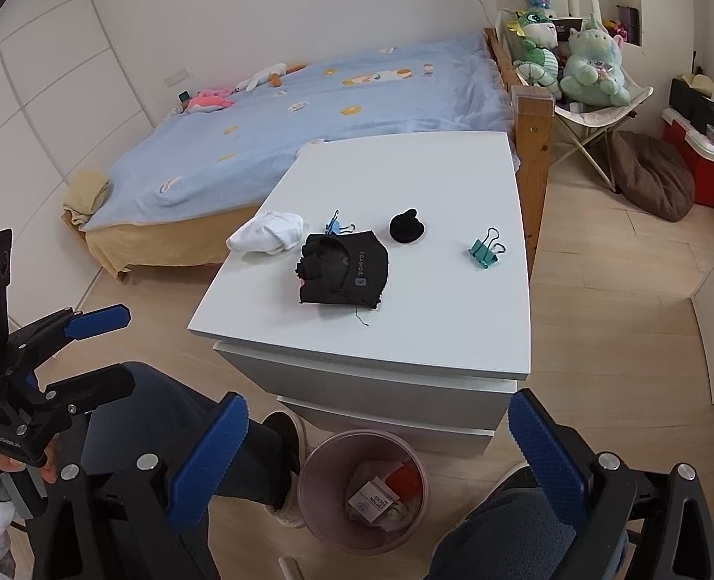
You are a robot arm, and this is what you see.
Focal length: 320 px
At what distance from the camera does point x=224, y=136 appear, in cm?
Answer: approximately 103.6 cm
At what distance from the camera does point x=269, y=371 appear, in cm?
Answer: approximately 36.9 cm
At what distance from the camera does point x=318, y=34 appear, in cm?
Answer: approximately 124.8 cm
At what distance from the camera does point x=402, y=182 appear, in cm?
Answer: approximately 38.5 cm
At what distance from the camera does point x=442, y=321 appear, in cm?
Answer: approximately 25.0 cm
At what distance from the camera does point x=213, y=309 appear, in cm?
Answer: approximately 33.7 cm
